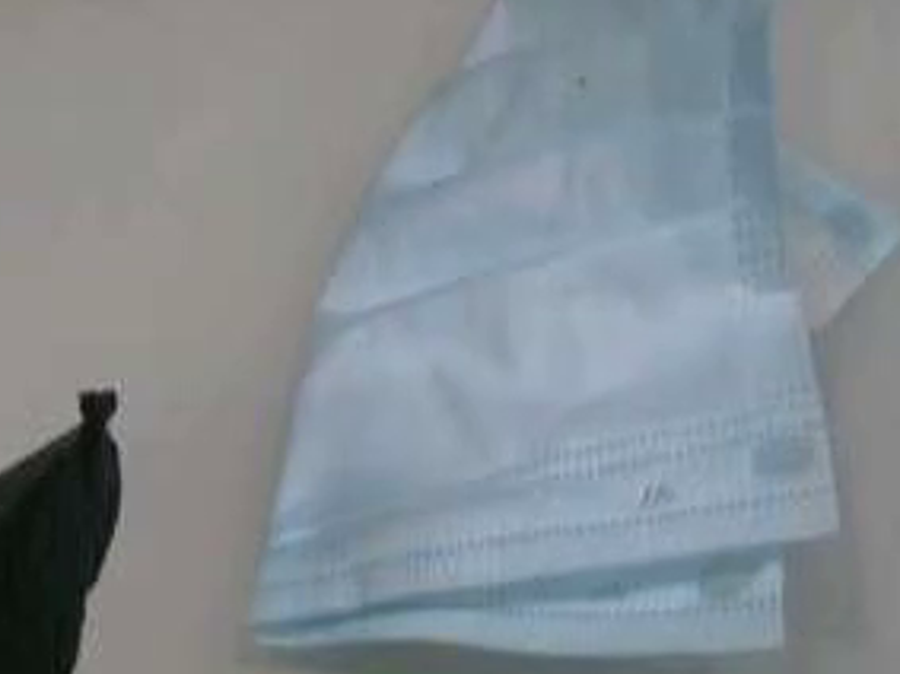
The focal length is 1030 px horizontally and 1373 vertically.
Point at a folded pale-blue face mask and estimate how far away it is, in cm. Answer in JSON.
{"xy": [586, 383], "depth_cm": 17.7}
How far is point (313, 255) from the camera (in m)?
0.207
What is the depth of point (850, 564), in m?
0.156
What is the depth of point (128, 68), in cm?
25.0
